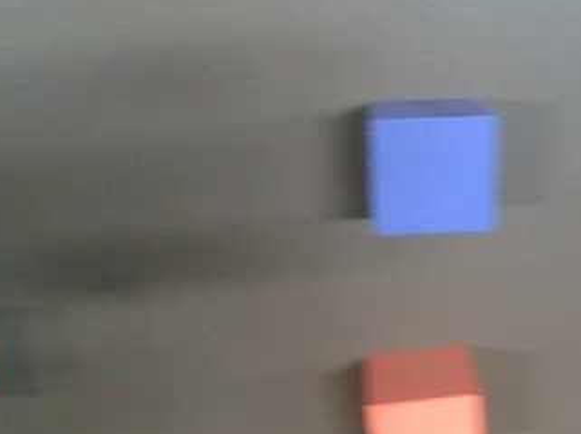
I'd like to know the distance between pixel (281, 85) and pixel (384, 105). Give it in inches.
~2.3 inches
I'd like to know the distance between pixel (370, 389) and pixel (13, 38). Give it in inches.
~11.0 inches
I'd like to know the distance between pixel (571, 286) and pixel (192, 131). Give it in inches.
~9.7 inches
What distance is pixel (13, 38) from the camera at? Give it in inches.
~15.7 inches
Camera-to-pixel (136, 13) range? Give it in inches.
~15.3 inches
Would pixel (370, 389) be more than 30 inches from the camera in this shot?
No
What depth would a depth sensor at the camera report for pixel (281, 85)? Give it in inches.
~15.5 inches
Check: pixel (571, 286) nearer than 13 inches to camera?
No
